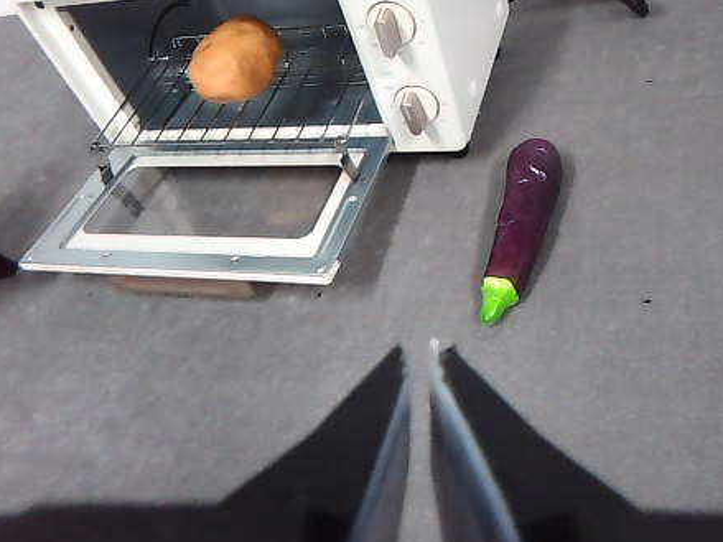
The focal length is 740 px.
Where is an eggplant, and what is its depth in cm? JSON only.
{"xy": [534, 165], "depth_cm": 56.6}
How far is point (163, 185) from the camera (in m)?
0.73
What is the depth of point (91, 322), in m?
0.62
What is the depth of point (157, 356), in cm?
57.8
